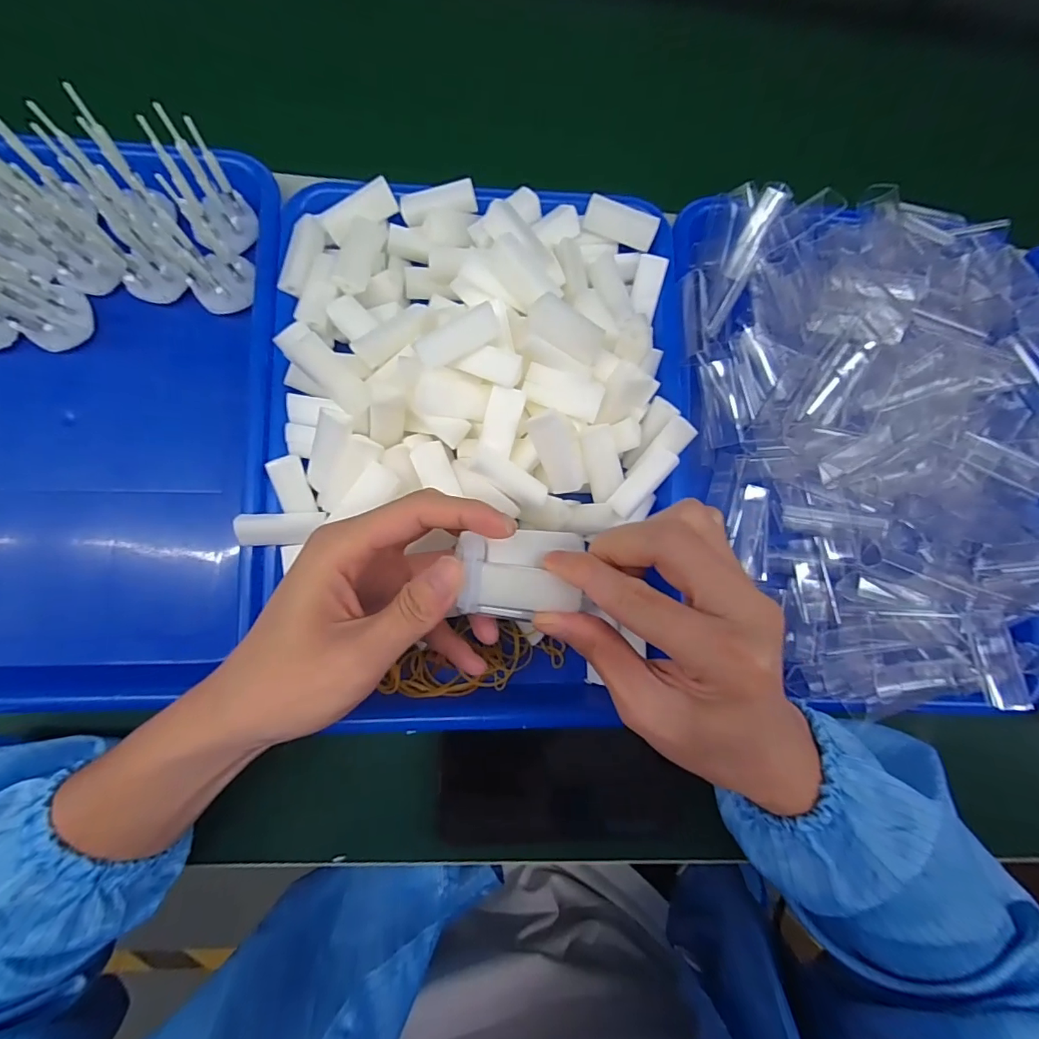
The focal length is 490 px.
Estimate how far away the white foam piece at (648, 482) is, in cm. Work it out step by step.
Opposite edges: (668, 450), (615, 513)
Physical size ≈ 4.7 cm
Apparent size = √((668 − 615)² + (513 − 450)²) = 82 px
Depth = focal length × physical size ÷ apparent size = 490 × 4.7 ÷ 82 = 28.1 cm
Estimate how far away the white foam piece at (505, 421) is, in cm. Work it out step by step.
Opposite edges: (512, 388), (494, 451)
Physical size ≈ 3.6 cm
Apparent size = √((512 − 494)² + (451 − 388)²) = 66 px
Depth = focal length × physical size ÷ apparent size = 490 × 3.6 ÷ 66 = 26.7 cm
